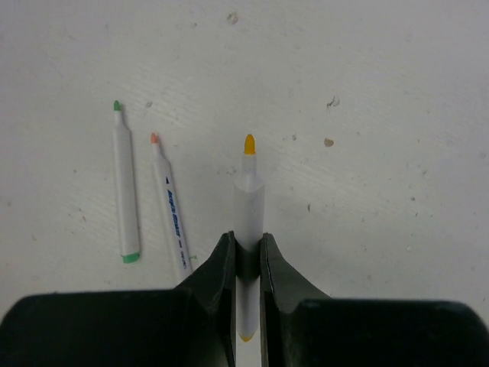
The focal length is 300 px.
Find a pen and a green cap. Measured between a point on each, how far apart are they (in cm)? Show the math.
Pen: at (162, 170), depth ≈ 20.5 cm
Green cap: at (127, 259), depth ≈ 20.6 cm
Offset across the image ≈ 6.6 cm
Depth offset = 20.6 − 20.5 = 0.1 cm
Distance = √(offset across the image² + depth offset²) = √(6.6² + 0.1²) = 6.6 cm
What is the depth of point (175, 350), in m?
0.03
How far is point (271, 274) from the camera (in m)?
0.09
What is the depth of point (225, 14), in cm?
20.4
